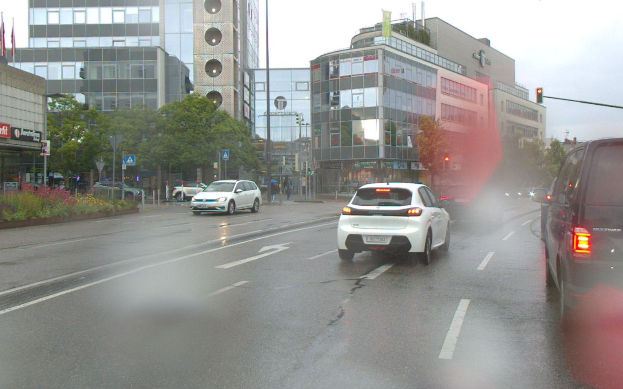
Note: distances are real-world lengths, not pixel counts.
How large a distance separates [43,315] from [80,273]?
329 centimetres

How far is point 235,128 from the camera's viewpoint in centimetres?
6870

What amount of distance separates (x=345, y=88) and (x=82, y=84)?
3085 cm

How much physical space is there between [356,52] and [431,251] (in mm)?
66772

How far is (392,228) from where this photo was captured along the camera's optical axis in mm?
11578

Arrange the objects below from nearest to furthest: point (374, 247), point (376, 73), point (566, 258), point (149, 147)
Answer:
point (566, 258) → point (374, 247) → point (149, 147) → point (376, 73)

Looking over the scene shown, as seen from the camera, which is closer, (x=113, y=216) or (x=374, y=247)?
(x=374, y=247)

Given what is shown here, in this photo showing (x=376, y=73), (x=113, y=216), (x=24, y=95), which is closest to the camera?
(x=113, y=216)

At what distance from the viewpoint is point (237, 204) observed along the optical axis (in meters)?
28.4

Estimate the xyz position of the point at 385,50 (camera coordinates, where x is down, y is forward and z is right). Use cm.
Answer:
(-1607, 7653, 863)

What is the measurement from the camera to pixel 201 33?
76.1 meters

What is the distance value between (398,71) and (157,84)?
93.5 feet

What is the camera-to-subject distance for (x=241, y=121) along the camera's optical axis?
72.6 metres

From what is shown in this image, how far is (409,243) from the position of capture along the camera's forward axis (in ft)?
37.5

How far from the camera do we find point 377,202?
1165 centimetres

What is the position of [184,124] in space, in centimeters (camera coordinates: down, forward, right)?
(-698, 6799, -1313)

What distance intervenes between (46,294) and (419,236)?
6.07 m

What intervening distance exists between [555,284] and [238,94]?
244 feet

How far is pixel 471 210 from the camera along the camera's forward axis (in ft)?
70.3

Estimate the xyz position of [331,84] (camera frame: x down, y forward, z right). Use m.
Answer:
(-12.60, 78.66, 2.44)

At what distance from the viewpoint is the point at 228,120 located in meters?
69.0

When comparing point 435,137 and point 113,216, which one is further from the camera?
point 435,137

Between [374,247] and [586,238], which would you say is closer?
[586,238]
